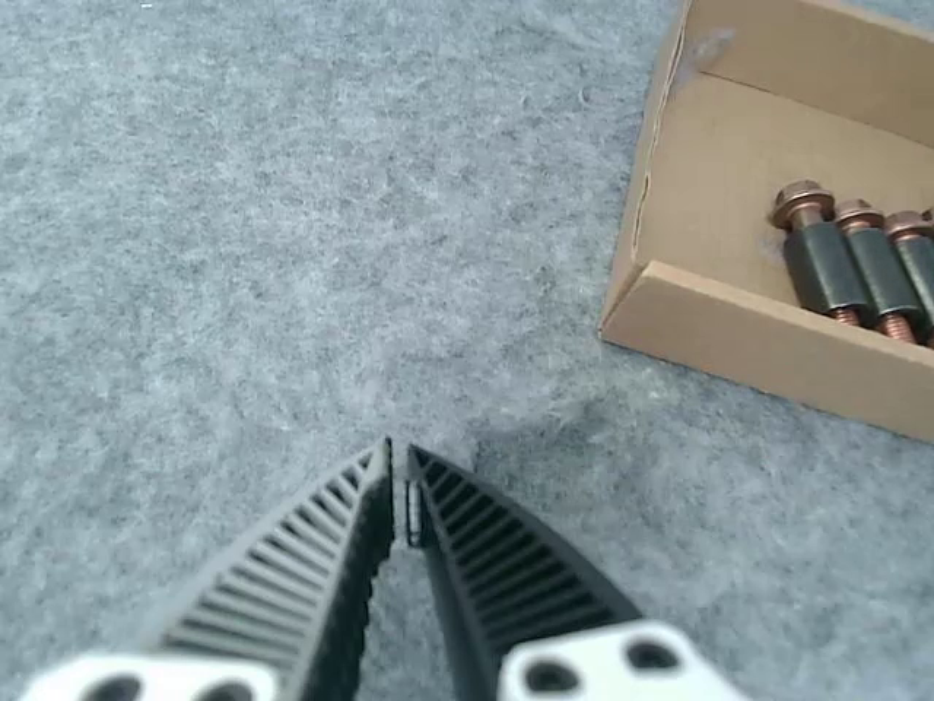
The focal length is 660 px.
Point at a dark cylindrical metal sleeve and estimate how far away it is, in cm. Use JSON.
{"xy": [822, 269], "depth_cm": 20.7}
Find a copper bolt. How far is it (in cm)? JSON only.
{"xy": [803, 203], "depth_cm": 21.8}
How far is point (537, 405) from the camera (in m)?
0.188
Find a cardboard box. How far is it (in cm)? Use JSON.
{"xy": [774, 94], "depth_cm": 26.1}
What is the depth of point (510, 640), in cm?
8.3
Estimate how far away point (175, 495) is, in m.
0.170
